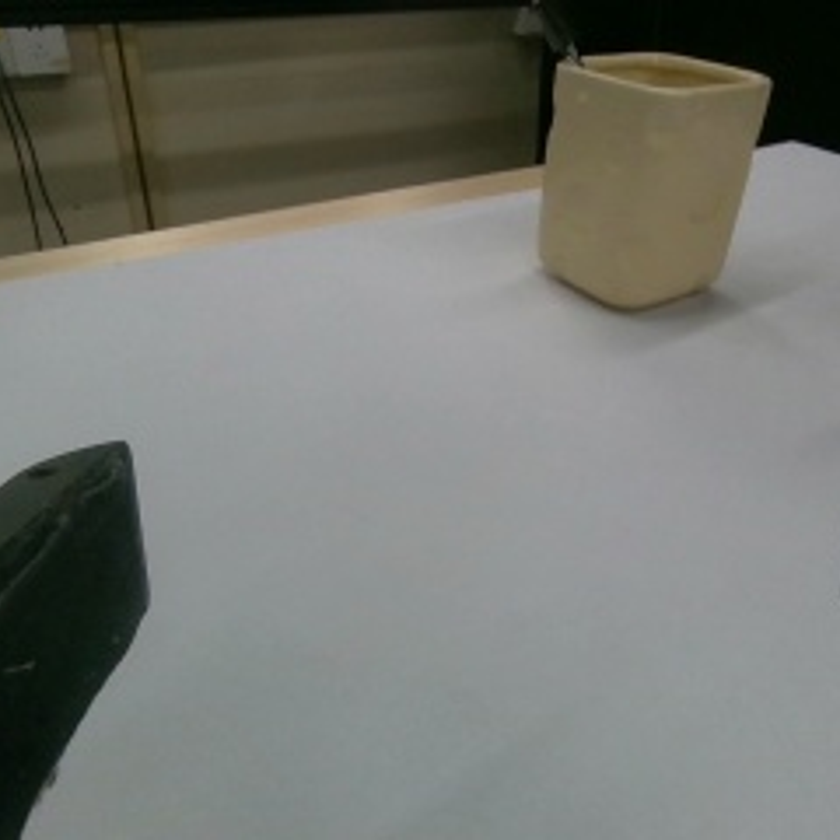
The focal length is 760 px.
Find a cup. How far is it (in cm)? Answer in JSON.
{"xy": [659, 113], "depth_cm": 33.0}
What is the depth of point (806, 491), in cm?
27.5
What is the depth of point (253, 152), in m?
1.553
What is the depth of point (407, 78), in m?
1.646
